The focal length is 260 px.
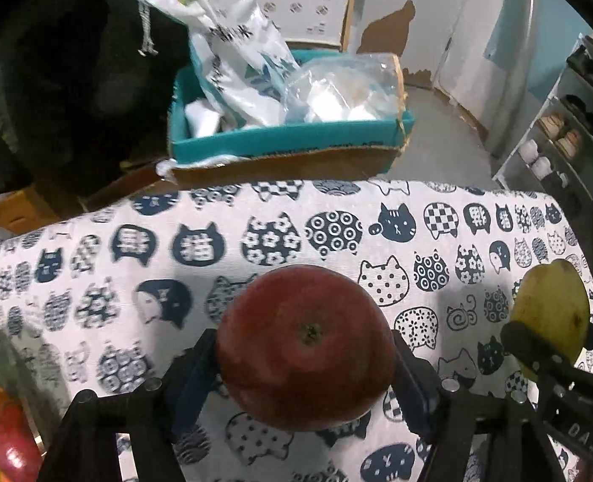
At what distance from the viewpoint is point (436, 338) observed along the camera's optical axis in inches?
6.67

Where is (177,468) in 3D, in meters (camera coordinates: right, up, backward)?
(-0.029, -0.053, -0.039)

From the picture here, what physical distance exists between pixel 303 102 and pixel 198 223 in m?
0.254

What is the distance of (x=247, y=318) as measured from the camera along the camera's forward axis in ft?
0.271

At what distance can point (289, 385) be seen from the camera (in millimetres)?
71

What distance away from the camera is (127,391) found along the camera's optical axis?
0.358ft

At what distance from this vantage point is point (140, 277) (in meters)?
0.149

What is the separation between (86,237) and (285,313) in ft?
0.616

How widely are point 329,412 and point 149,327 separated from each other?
118mm

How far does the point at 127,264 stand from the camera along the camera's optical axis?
0.148 metres

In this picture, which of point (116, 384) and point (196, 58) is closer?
point (116, 384)

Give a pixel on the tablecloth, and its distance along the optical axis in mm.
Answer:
(344, 240), 186 mm

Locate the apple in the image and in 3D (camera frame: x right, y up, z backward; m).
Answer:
(307, 352), at (0.003, -0.034, -0.074)

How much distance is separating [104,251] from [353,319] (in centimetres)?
17.4

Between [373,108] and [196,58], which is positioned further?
[373,108]

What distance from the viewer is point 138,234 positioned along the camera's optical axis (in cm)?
16.4

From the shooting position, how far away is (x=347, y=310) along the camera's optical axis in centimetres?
8.3

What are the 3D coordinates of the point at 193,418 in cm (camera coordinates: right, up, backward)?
(-3.6, -6.0, -6.9)

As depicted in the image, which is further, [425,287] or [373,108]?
[373,108]
